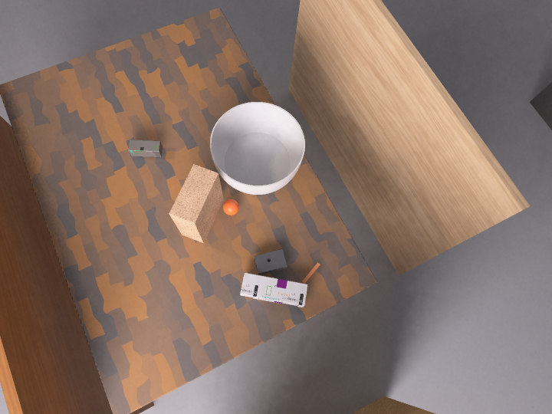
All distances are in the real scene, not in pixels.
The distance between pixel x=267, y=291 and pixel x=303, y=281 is 10.0 centimeters.
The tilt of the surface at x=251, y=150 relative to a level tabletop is 0 deg.
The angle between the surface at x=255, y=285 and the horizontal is 0 deg.
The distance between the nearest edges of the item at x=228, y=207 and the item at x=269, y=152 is 2.6 centimeters.
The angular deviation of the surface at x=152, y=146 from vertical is 89 deg.
